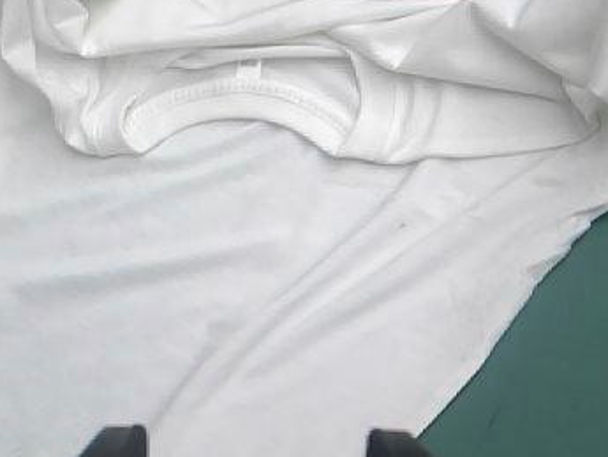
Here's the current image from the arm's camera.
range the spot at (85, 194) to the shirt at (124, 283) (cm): 6.6
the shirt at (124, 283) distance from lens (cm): 48.0
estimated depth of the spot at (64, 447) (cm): 44.3
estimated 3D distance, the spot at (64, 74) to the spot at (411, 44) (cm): 21.1
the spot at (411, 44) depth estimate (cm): 50.5
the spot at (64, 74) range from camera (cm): 53.4
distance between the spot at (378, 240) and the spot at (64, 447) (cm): 19.7
